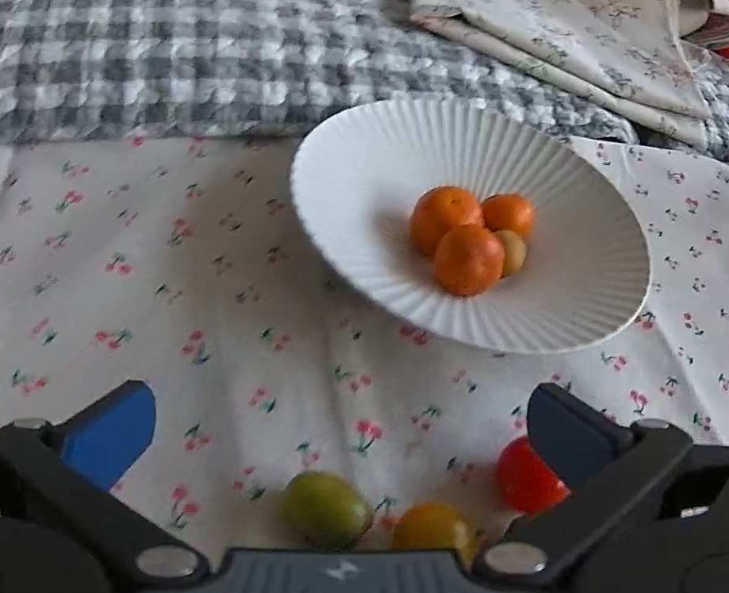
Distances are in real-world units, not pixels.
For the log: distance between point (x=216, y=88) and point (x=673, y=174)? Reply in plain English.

The distance from point (x=216, y=88) to point (x=673, y=174) is 36.7 centimeters.

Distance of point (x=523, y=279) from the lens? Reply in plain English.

The range from the camera to point (x=523, y=279) is 33.5 centimeters.

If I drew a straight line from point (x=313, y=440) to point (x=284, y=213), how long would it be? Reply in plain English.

A string stretched from point (x=313, y=440) to point (x=284, y=213) would measure 14.5 centimeters.

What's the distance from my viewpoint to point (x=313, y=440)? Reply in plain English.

The distance from the camera to point (x=313, y=440) is 25.1 centimeters.

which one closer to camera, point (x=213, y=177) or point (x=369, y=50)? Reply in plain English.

Between point (x=213, y=177) and point (x=369, y=50), the one that comes first in depth is point (x=213, y=177).

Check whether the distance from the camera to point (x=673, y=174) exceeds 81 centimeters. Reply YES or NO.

NO

